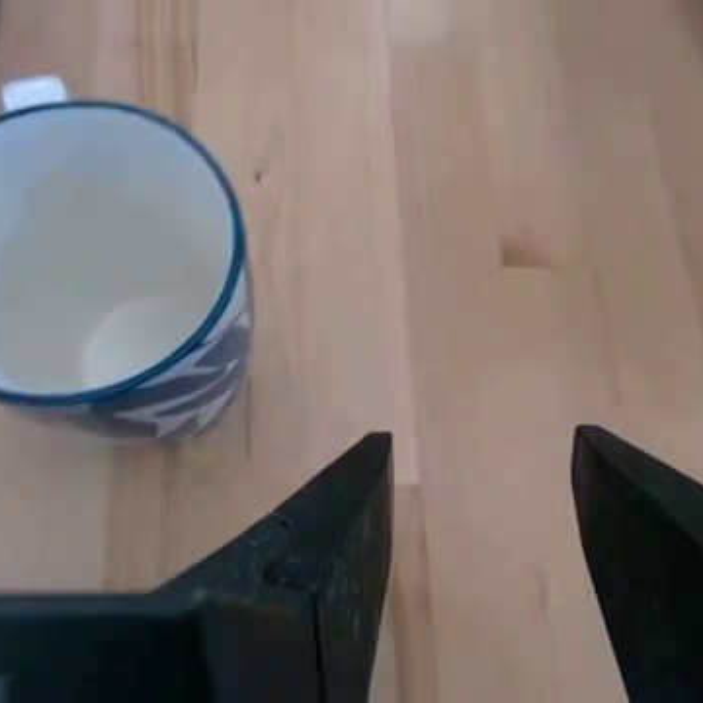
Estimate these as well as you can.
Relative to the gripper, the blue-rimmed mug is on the left.
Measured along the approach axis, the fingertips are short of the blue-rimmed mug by 11.9 cm.
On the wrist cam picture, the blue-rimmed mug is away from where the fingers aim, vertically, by 0.7 cm up.
